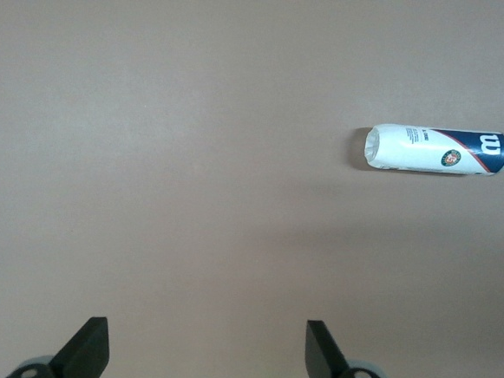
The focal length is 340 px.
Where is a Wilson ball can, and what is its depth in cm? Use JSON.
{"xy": [434, 150], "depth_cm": 53.6}
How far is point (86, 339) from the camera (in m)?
0.127
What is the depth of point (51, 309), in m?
0.670
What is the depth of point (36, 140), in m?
0.612
